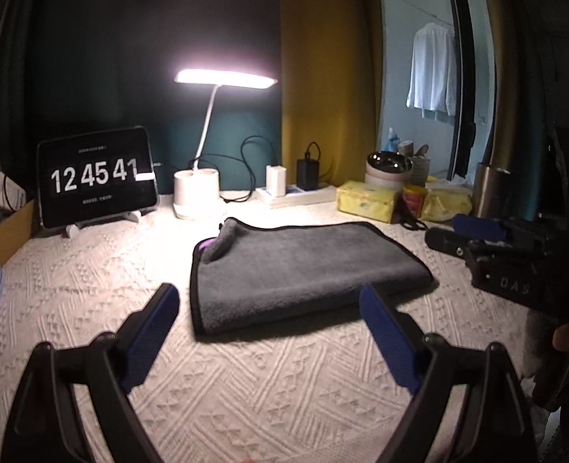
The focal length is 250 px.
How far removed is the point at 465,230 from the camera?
0.194 meters

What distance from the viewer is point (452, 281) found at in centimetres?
29.9

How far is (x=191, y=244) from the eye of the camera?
0.361 m

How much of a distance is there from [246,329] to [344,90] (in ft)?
1.744

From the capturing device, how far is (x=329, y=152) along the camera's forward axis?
593mm

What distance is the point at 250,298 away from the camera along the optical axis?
235 millimetres

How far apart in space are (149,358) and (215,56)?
0.525 metres

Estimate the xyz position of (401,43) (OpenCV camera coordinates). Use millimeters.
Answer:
(1188, -1806, 1747)

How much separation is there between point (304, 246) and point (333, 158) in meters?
0.327

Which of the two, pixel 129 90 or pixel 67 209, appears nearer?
pixel 67 209

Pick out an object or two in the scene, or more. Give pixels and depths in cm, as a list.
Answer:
- tabletop (85, 283): 23.6 cm
- lit desk lamp (197, 194): 46.6 cm
- tablet (97, 178): 36.9 cm
- grey towel (302, 267): 31.2 cm

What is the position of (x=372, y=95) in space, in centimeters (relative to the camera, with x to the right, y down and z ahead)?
(23.0, -33.9, 54.1)

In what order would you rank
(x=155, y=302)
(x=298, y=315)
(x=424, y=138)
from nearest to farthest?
1. (x=155, y=302)
2. (x=298, y=315)
3. (x=424, y=138)

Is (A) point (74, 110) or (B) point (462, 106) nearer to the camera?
(A) point (74, 110)

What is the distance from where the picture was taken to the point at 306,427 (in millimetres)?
139

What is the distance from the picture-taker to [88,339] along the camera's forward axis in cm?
17.0

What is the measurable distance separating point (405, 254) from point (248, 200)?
0.343 metres

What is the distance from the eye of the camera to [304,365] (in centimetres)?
19.3
